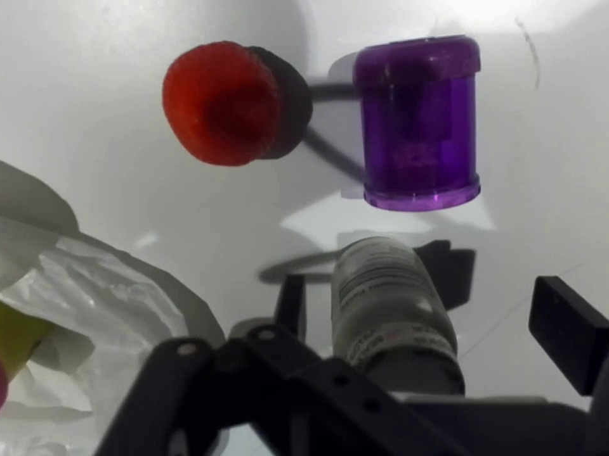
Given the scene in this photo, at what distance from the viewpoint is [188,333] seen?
241 millimetres

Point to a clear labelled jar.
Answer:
(379, 297)

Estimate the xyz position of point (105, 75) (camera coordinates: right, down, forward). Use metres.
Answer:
(-0.082, -0.063, 0.198)

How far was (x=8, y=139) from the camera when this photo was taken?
0.210 m

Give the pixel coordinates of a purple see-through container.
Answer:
(420,133)

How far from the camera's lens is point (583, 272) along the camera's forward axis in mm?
221

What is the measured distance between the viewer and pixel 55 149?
0.691 ft

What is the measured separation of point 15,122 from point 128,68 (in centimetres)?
5.6

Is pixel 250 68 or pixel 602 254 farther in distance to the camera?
pixel 602 254

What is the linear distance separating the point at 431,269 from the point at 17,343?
0.188 m

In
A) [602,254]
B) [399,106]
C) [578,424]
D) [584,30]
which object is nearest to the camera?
[578,424]

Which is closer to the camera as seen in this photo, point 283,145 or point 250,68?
point 250,68

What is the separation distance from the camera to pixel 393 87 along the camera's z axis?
0.158 m

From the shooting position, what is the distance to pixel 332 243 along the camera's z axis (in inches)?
8.69

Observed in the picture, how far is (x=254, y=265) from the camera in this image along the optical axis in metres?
0.227

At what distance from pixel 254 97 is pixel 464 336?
16.0 centimetres

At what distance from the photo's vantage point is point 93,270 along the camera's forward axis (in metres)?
0.213

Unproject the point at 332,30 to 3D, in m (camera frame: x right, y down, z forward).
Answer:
(0.011, -0.080, 0.187)

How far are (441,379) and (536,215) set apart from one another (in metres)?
0.108

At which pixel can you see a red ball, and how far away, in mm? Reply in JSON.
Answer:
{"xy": [220, 104], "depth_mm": 164}
